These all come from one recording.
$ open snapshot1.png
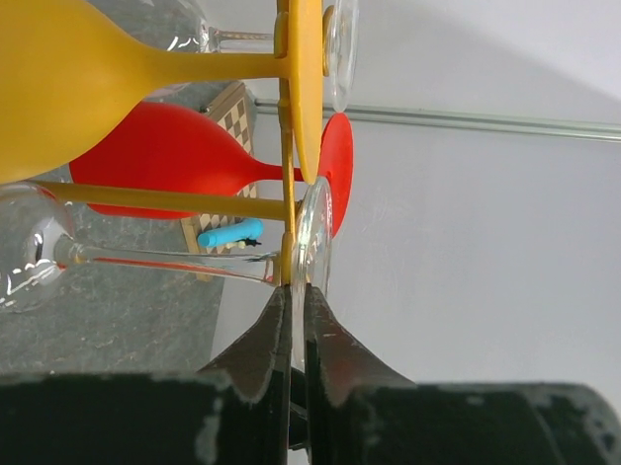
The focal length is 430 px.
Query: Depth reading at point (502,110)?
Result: Approximately 90.0 centimetres
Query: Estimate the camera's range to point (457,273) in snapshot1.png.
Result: Approximately 92.5 centimetres
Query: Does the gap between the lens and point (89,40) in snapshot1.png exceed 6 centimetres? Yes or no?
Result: Yes
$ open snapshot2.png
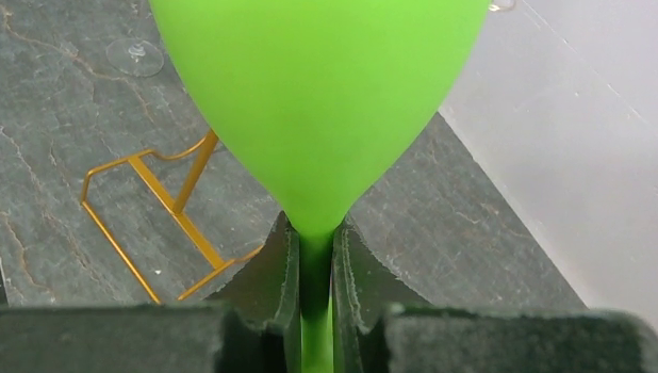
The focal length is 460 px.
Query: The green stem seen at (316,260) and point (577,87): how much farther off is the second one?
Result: Approximately 58.3 centimetres
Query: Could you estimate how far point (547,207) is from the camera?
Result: Approximately 75.7 centimetres
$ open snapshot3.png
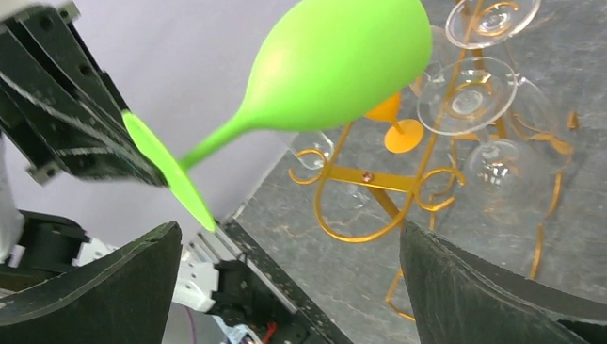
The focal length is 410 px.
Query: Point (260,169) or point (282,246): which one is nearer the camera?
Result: Point (282,246)
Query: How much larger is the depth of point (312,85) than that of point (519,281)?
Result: Approximately 12.3 centimetres
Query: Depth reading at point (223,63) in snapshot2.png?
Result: Approximately 8.4 centimetres
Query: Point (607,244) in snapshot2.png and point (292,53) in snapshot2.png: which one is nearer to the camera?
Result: Point (292,53) in snapshot2.png
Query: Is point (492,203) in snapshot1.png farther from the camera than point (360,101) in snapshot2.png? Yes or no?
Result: Yes
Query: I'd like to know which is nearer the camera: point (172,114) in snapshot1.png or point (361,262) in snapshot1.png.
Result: Point (172,114) in snapshot1.png
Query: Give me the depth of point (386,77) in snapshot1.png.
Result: Approximately 84.3 centimetres
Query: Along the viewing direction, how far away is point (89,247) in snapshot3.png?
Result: Approximately 52.7 centimetres
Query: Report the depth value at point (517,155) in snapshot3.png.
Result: Approximately 35.2 centimetres
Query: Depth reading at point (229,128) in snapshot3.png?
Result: Approximately 22.2 centimetres
